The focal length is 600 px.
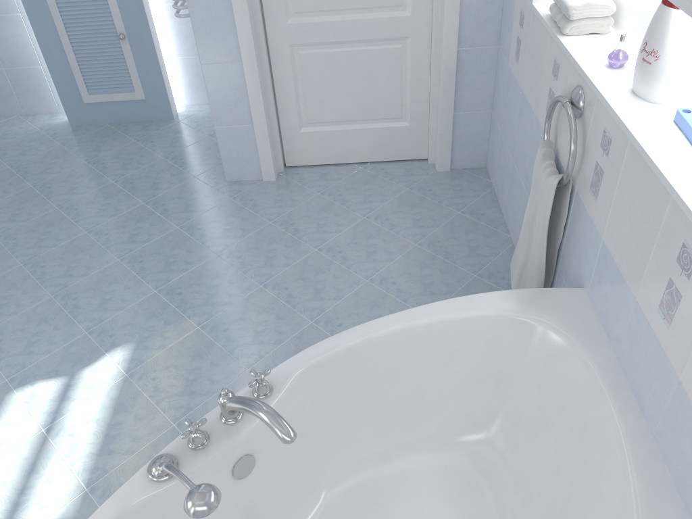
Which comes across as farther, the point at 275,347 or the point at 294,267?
the point at 294,267

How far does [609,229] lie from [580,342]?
331mm

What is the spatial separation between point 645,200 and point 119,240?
2.39 meters

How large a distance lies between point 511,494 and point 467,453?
181mm

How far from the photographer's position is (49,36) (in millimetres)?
3600

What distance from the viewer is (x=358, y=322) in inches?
96.2

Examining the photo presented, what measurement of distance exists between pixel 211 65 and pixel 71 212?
110 centimetres

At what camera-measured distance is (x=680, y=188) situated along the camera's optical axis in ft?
4.25

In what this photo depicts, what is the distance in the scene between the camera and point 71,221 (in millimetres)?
3121

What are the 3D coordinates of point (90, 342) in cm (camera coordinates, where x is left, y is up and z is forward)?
(104, -34, 245)

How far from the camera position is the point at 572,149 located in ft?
5.92

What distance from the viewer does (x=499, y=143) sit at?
2945mm

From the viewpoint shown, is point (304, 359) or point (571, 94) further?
point (571, 94)

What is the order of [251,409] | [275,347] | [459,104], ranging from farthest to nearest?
[459,104] → [275,347] → [251,409]

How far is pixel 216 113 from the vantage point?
10.0 feet

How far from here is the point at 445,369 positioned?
1886mm

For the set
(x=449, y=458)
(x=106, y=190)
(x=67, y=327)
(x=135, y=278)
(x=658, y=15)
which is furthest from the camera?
(x=106, y=190)

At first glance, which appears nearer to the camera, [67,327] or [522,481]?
[522,481]

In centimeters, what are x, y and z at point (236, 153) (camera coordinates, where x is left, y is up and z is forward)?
(59, 57, 321)

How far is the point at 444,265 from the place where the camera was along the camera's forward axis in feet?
8.78

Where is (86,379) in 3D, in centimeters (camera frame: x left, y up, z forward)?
(99, -46, 230)

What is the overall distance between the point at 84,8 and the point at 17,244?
4.85 feet

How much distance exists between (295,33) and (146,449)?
1999 millimetres
